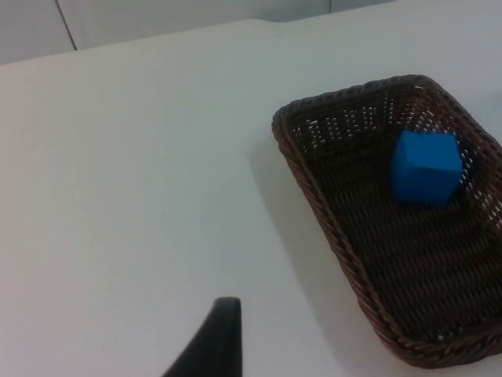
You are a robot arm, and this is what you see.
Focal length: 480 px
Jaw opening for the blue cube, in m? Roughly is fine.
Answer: 0.07 meters
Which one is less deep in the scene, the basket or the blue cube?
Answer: The blue cube
